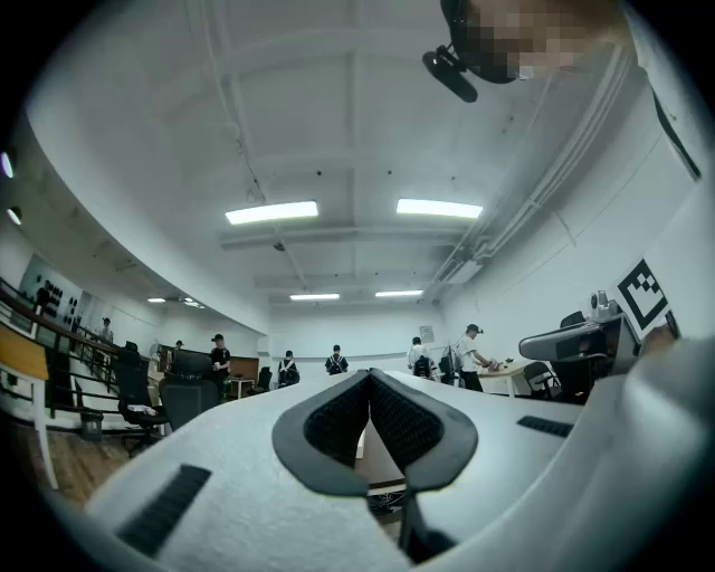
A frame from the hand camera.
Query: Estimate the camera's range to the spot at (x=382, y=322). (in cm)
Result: 529.6
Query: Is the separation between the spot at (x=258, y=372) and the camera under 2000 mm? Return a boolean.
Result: false
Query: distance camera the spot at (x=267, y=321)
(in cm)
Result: 481.1
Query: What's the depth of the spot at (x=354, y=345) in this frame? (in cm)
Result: 498.4
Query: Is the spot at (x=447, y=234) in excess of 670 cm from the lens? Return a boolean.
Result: false
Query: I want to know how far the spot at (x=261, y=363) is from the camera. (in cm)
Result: 453.2
